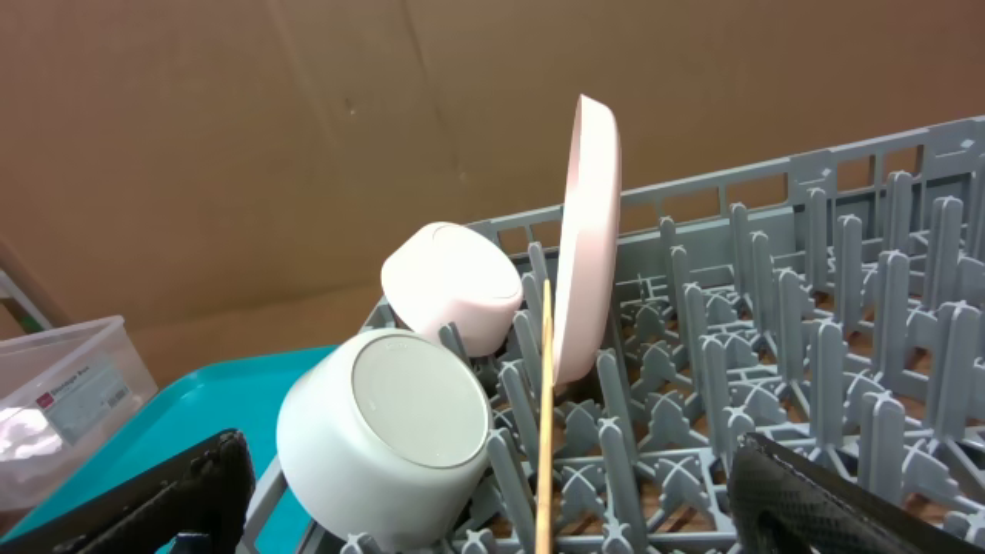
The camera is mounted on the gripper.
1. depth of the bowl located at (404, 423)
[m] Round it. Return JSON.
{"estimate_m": 0.24}
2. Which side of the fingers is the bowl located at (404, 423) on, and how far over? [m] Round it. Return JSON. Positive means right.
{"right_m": -0.04}
